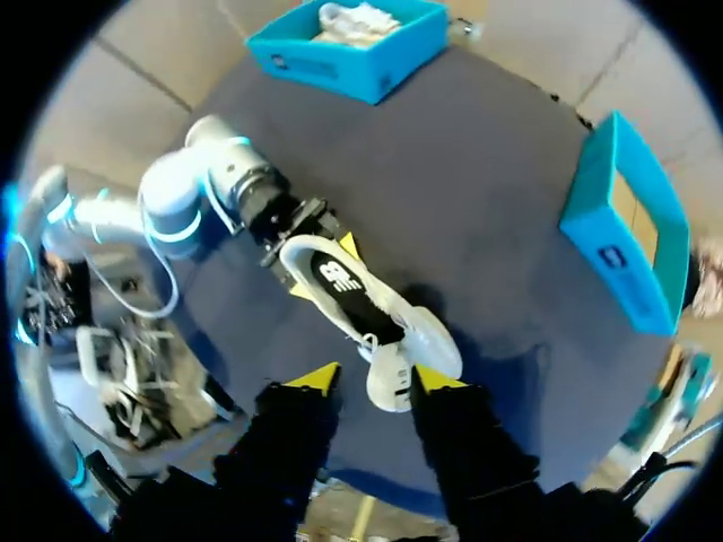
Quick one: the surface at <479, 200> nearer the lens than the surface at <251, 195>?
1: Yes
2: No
2

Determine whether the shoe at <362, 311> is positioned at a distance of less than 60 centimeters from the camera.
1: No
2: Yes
2

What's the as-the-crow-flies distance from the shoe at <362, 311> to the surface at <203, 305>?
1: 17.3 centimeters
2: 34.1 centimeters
2

